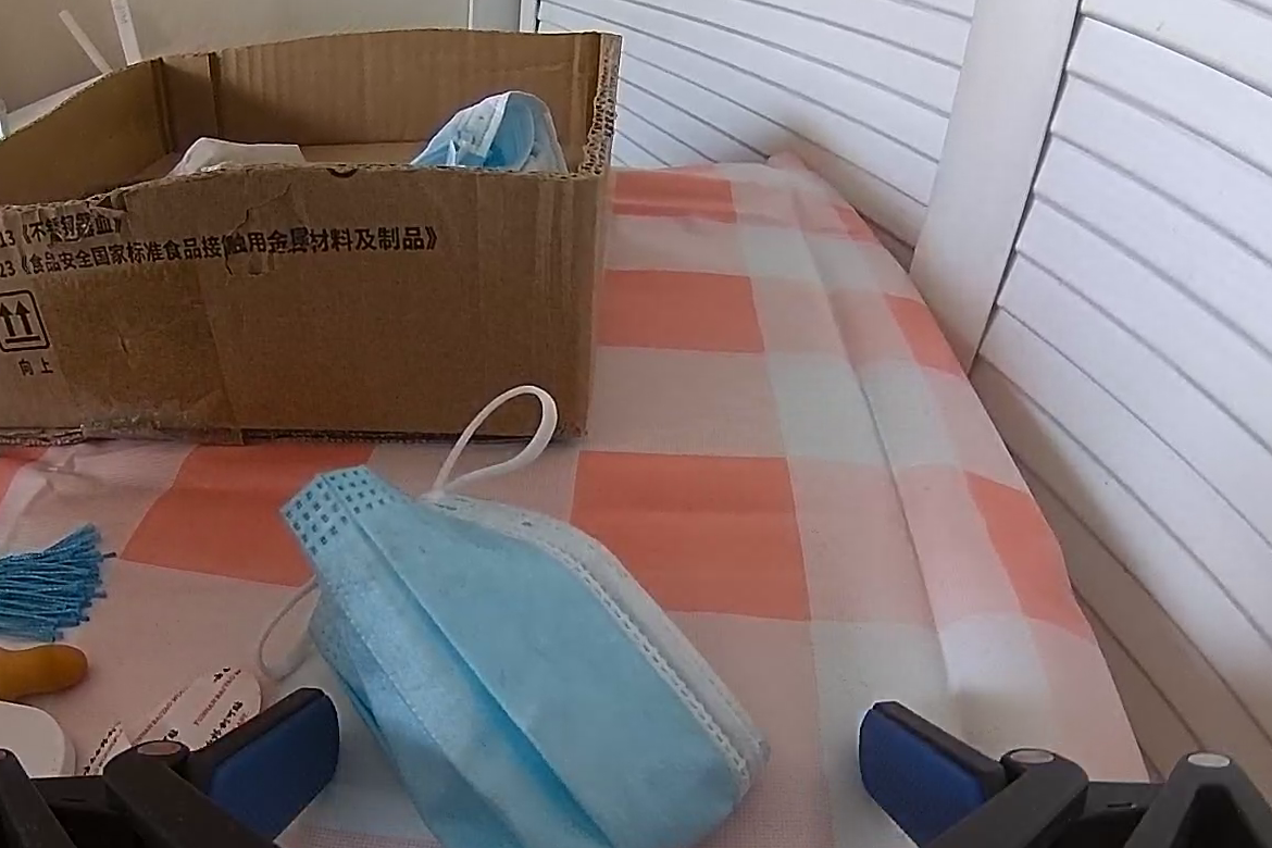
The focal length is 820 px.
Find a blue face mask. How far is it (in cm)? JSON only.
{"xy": [560, 734], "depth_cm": 11.5}
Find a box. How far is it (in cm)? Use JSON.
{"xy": [46, 288], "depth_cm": 17.5}
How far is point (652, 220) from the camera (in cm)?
33.5
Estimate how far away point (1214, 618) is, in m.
0.216
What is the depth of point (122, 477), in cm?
20.0
